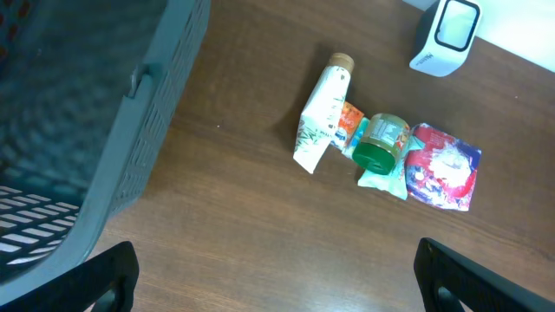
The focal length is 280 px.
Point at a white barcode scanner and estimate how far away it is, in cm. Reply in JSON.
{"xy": [449, 20], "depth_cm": 50.6}
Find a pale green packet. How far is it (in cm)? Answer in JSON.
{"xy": [390, 183], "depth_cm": 48.1}
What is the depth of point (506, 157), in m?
0.590
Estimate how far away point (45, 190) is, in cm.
38.1
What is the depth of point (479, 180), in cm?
56.8
